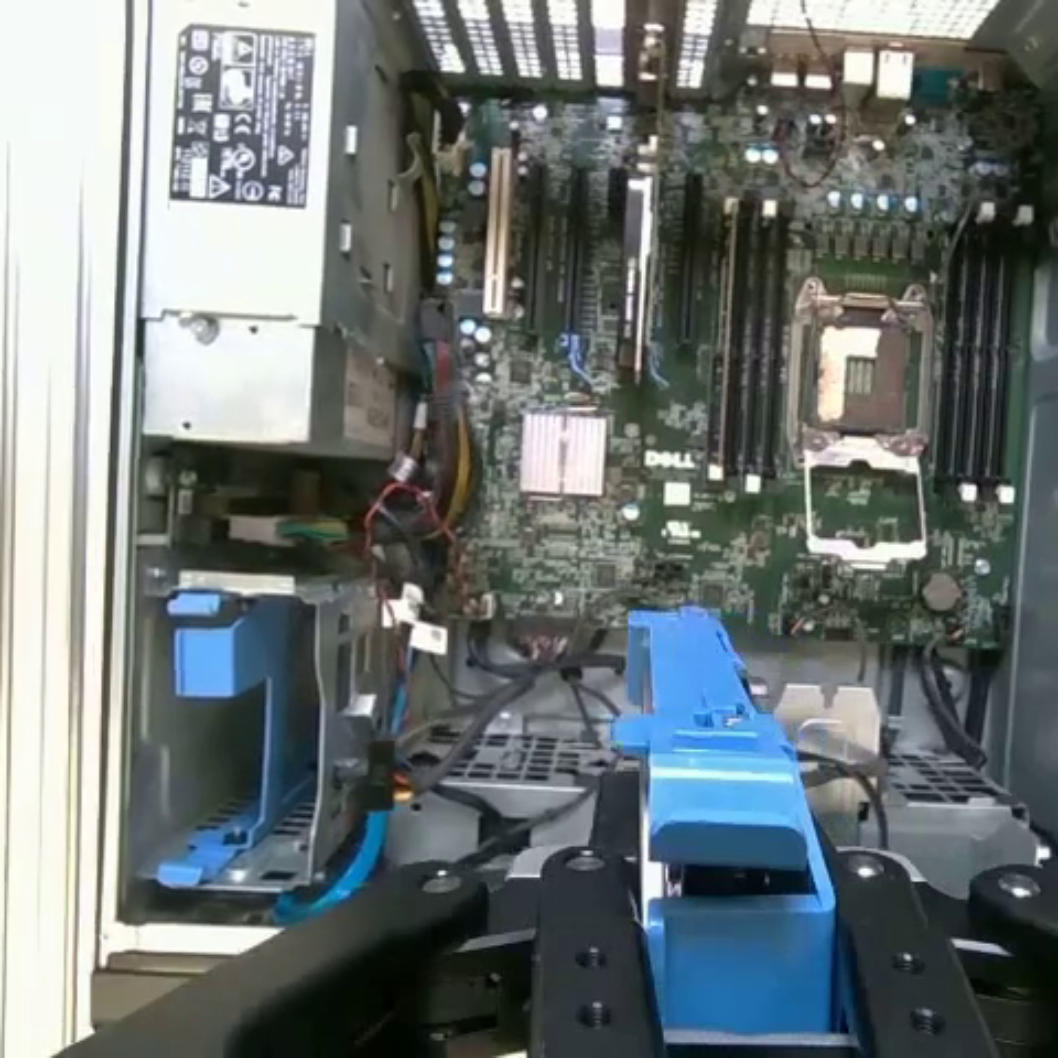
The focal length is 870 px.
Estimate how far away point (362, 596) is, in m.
0.39
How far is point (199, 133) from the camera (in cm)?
31.2
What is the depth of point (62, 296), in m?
0.48
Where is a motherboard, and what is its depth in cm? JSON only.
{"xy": [739, 336], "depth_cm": 46.1}
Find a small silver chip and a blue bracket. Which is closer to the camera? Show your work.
Small silver chip: at (563, 441), depth ≈ 45.7 cm
Blue bracket: at (743, 964), depth ≈ 9.5 cm
Compare the depths: 9.5 < 45.7
Closer to the camera: blue bracket
